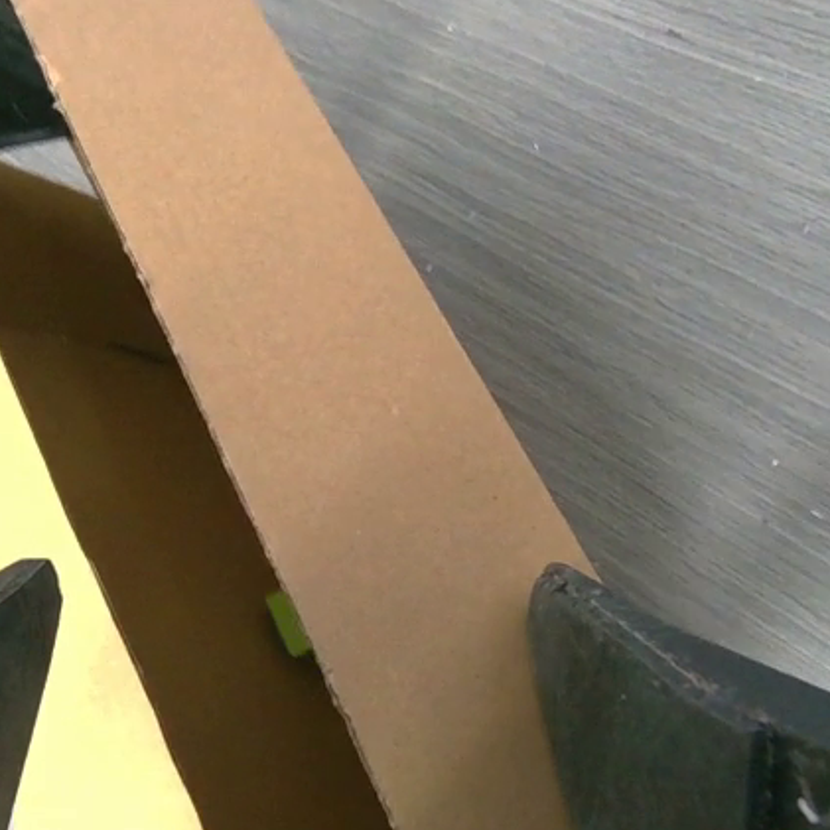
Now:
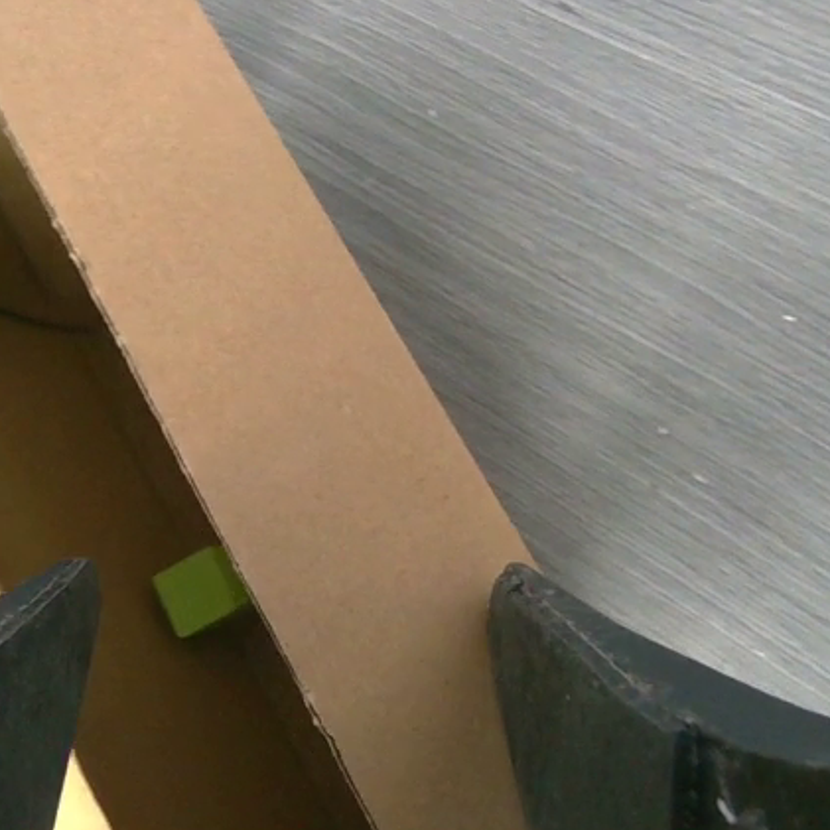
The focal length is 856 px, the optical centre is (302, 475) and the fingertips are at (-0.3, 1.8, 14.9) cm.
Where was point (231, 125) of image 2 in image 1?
[303, 154]
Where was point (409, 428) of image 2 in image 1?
[460, 431]
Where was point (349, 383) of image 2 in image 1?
[401, 387]
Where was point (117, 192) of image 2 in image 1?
[185, 218]
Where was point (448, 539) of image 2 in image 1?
[492, 538]
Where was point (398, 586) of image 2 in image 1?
[435, 581]
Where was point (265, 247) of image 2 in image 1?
[326, 263]
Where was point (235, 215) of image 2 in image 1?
[299, 235]
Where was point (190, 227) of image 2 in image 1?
[253, 247]
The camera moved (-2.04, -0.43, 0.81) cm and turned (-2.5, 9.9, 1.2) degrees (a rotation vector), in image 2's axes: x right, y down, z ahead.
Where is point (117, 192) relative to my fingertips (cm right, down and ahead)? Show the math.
Match in image 1: (185, 218)
Lens distortion: small
With the camera's turn undone = (185, 218) rotated by (2.5, -9.9, -1.2) degrees = (20, 169)
Shift in x = 20 - 117 = -97 px
Pixels from centre = 20 - 302 = -282 px
Depth = (focal length * move right - pixels from centre * move ahead) / shift = (856 * (-2.04) - (-282) * 0.81) / (-97) = (-1746.24 - (-228.42)) / (-97) = -1517.82 / (-97) = 15.6 cm
Right of the camera = (x - centre x) * depth / focal length = (117 - 302) * 15.6 / 856 = -3.4 cm
Down from the camera = (y - centre y) * depth / focal length = (192 - 475) * 15.6 / 856 = -5.2 cm
Offset = (right, down, depth) - fingertips = (-3.4, -5.2, 15.6) - (-0.3, 1.8, 14.9) = (-3.1, -7.0, 0.7) cm
Between the fingers? no
